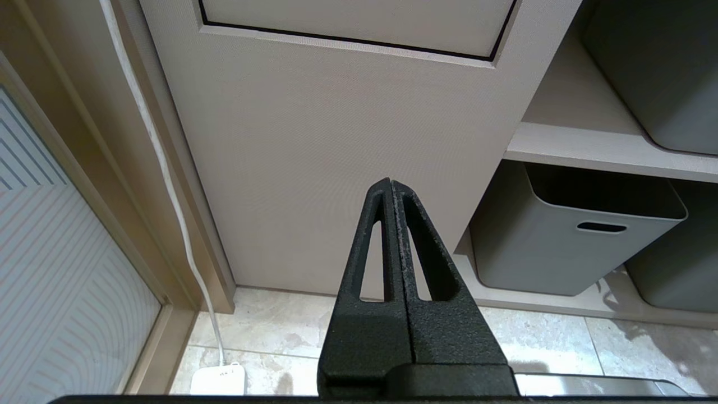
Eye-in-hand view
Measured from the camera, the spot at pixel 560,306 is 88.4 centimeters away.
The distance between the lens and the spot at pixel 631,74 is 59.5 centimeters.
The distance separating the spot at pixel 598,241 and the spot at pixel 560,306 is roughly 28.3 centimeters.
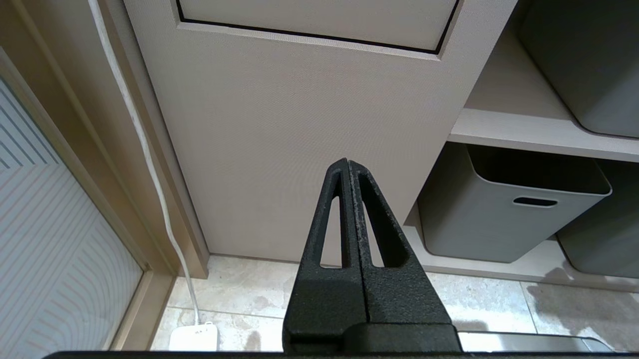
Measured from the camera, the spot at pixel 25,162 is 34.3 centimeters away.
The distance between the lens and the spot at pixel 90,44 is 32.8 centimeters.
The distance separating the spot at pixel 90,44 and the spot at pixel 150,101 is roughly 9.5 centimeters.
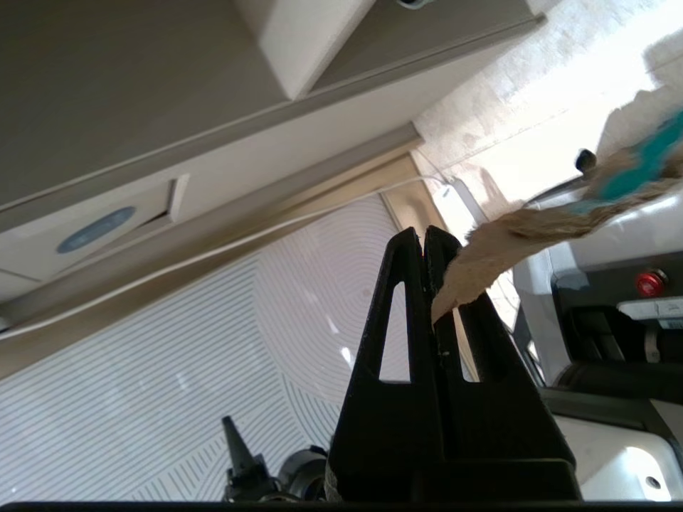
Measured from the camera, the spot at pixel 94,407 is 83.8 centimeters away.
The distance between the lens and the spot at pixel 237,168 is 60.3 centimeters.
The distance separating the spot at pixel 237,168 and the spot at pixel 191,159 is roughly 14.2 centimeters.
